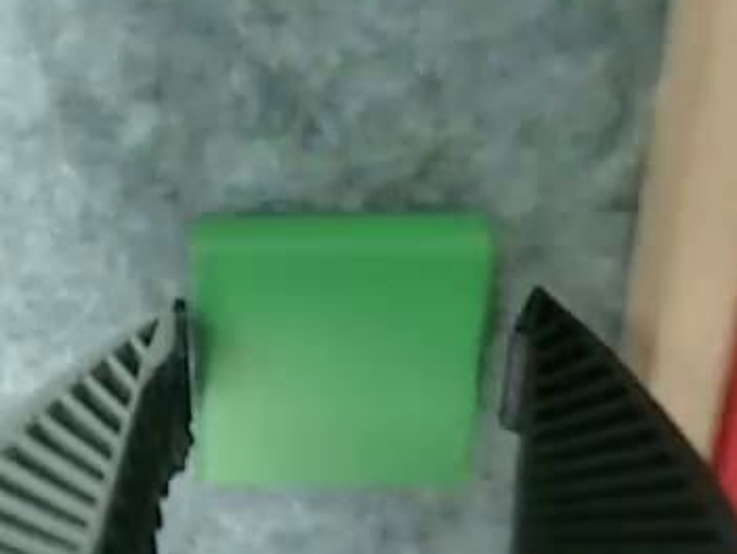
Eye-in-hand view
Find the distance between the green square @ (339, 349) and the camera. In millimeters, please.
118 millimeters.
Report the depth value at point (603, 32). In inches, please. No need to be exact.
4 inches.
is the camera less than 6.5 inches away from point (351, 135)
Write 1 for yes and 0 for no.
1
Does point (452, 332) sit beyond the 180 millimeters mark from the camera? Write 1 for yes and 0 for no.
0
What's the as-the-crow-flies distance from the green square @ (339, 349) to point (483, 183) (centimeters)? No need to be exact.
3 centimeters.
